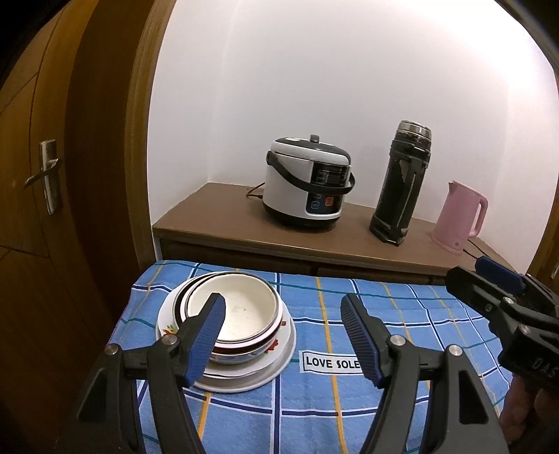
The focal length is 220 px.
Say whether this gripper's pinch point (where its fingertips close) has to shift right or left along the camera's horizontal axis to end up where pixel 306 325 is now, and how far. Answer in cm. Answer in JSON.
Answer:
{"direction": "right", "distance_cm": 3.8}

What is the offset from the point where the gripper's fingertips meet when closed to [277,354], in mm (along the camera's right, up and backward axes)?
(-4, -96, -93)

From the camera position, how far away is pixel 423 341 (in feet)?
0.959

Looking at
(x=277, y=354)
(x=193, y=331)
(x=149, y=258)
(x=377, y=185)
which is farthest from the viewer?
(x=377, y=185)

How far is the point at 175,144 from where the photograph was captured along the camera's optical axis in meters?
0.433

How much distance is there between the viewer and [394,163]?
47.0 centimetres

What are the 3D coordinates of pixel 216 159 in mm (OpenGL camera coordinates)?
(-234, 294, -719)

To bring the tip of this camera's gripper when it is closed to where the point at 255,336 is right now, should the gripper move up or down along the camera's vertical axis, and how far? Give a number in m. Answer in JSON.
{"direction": "down", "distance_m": 0.059}

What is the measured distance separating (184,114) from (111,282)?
17.67 inches

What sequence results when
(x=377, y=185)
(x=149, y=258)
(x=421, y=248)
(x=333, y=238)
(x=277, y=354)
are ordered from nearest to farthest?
1. (x=277, y=354)
2. (x=149, y=258)
3. (x=333, y=238)
4. (x=421, y=248)
5. (x=377, y=185)

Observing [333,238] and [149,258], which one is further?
[333,238]

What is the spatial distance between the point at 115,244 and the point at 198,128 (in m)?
0.397

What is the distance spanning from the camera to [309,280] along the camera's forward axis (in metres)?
0.409

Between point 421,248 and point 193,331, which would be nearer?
point 193,331

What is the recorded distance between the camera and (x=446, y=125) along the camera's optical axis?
0.608 m

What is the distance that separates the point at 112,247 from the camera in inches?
13.77

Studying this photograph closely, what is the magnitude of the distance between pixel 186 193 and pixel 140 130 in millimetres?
301

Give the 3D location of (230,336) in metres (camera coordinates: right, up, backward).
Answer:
(-0.051, -0.096, -0.197)

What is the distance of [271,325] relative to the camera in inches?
8.24

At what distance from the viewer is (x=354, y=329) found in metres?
0.094

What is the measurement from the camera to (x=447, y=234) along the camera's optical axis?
0.560 m

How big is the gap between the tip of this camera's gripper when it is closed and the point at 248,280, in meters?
0.139

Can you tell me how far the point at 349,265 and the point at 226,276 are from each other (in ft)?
0.948

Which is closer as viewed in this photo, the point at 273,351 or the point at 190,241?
the point at 273,351

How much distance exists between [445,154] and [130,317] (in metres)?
1.141

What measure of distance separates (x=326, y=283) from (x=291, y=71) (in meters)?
0.680

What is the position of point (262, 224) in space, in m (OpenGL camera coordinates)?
(-0.044, 0.038, -0.501)
